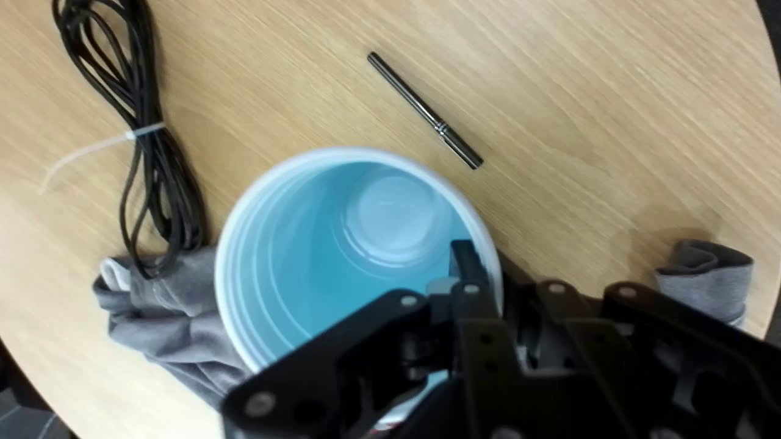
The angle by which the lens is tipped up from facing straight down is 23 degrees.
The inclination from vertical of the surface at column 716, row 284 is 81 degrees.
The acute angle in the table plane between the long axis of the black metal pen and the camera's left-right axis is 43 degrees.
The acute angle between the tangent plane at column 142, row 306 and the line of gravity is 68 degrees.
